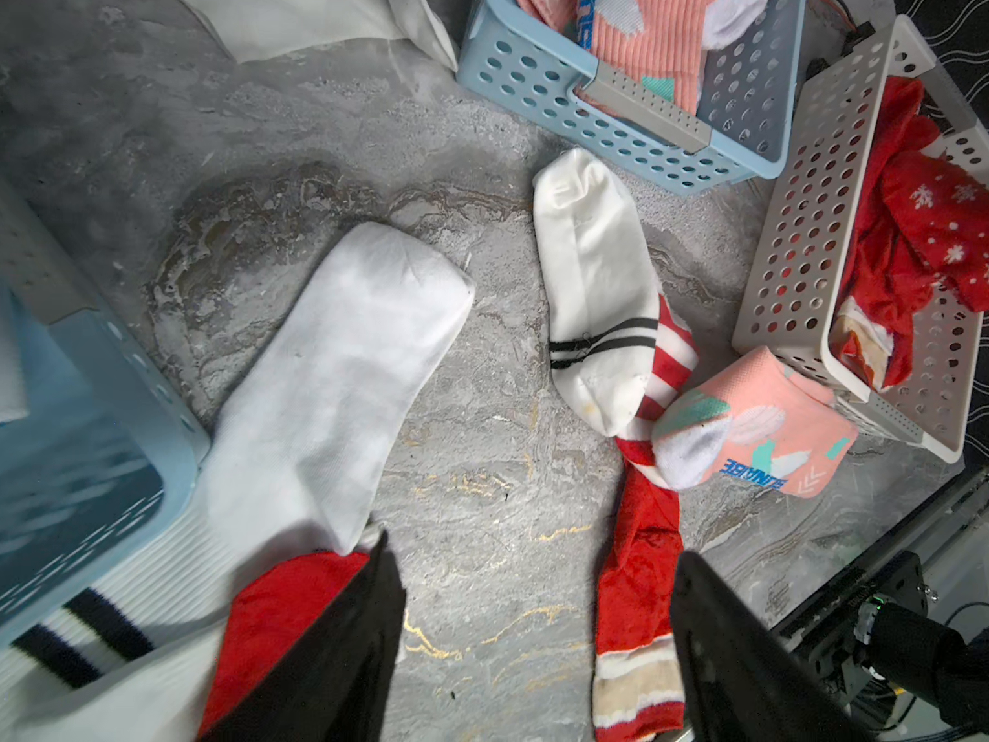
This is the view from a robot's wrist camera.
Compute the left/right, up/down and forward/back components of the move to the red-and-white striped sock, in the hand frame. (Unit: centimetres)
right by 6.7 cm, down by 25.0 cm and forward by 10.4 cm

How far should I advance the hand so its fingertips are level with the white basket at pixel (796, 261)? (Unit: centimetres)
26.2 cm

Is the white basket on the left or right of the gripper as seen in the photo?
right

